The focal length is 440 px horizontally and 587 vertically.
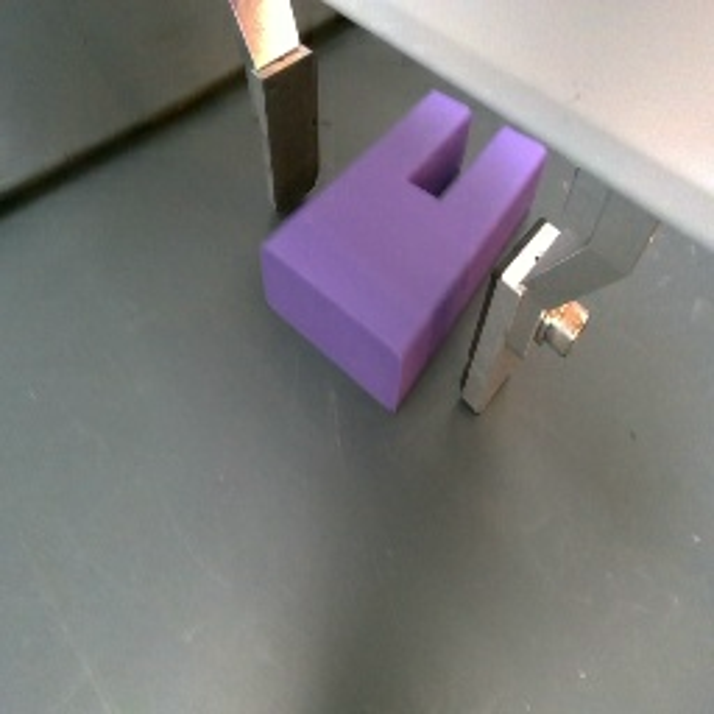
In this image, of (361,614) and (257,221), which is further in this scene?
(257,221)

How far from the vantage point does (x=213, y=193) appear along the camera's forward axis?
6.92 inches

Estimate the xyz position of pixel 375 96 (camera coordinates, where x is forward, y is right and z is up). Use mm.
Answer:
(220, 13, 100)

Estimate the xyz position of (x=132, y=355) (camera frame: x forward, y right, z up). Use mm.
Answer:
(135, -67, 1)

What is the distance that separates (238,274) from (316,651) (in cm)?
9.6

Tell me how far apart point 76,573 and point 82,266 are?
85mm

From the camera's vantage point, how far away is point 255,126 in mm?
201

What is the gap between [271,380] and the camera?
0.132 meters

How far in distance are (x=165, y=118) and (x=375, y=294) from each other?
137mm

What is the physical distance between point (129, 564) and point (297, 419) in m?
0.050

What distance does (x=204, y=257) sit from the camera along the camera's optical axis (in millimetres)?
157

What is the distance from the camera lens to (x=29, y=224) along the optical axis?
162mm

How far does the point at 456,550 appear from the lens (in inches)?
4.29

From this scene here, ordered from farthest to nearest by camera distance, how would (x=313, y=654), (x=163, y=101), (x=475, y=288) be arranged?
(x=163, y=101) > (x=475, y=288) > (x=313, y=654)

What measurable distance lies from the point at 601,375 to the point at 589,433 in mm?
19

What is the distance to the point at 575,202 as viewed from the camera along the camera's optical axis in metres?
0.088

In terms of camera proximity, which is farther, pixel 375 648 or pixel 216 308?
pixel 216 308

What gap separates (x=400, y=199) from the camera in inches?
5.71

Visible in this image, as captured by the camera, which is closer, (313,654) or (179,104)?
(313,654)

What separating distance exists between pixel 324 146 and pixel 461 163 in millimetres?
61

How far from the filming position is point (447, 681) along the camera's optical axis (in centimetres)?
9.5

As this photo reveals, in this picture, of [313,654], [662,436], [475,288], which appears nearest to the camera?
[313,654]

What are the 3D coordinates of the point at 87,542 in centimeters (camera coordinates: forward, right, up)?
(10.6, -6.4, -3.4)
